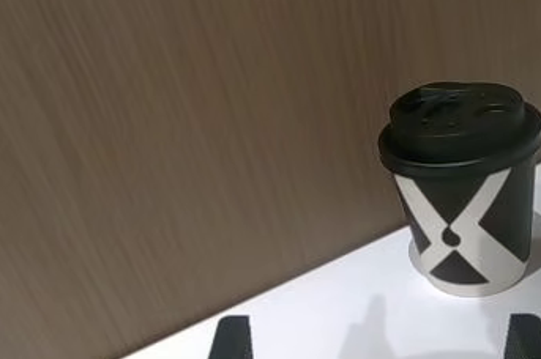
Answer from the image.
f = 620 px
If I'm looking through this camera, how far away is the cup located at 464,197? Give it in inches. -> ~12.4in
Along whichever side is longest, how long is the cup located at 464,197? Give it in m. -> ~0.122m
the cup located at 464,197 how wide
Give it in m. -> ~0.073m
